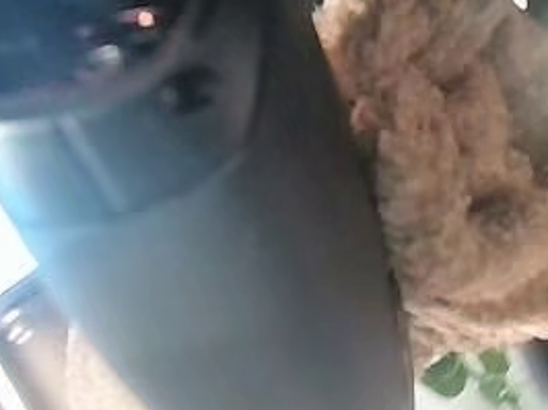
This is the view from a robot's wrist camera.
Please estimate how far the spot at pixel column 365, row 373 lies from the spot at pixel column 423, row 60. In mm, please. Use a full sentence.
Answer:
From the spot at pixel column 365, row 373 to the spot at pixel column 423, row 60 it is 43mm.
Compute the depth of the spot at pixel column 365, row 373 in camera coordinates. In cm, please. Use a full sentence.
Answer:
The spot at pixel column 365, row 373 sits 8.5cm from the camera.
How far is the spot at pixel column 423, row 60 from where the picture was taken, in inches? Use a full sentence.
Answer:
The depth of the spot at pixel column 423, row 60 is 3.3in.
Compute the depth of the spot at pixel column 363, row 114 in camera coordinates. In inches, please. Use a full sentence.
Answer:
From the viewpoint of this photo, the spot at pixel column 363, row 114 is 3.3in away.
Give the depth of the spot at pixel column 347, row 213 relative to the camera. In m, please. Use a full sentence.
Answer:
The estimated depth of the spot at pixel column 347, row 213 from the camera is 0.077m.
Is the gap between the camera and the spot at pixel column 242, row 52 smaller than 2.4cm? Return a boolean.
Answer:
false
